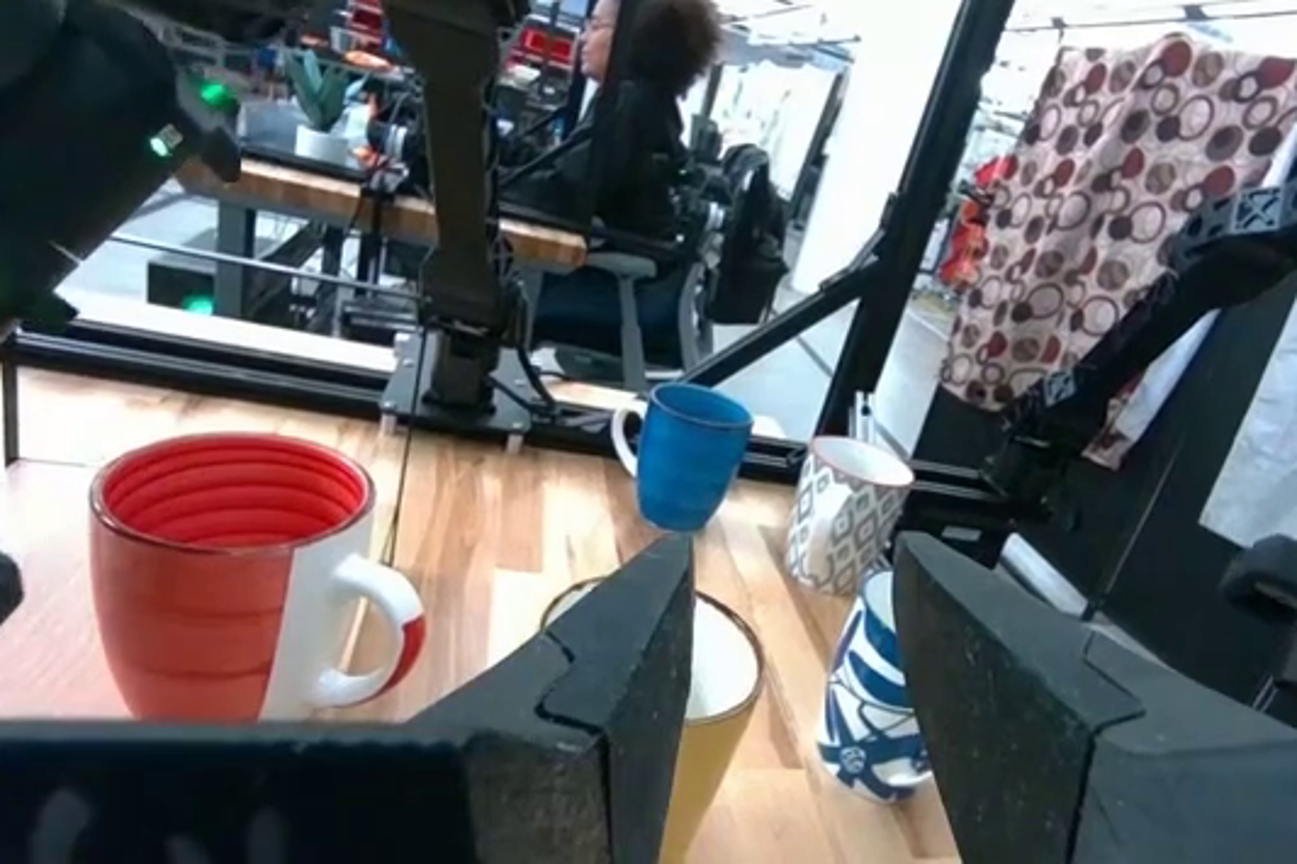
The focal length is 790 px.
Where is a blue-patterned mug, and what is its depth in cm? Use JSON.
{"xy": [869, 733], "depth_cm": 41.5}
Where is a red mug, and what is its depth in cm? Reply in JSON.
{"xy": [232, 573], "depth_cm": 25.1}
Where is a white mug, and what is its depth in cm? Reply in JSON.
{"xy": [855, 483], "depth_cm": 57.6}
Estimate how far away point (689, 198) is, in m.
1.900
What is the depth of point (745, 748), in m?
0.443
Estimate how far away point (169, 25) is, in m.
0.220
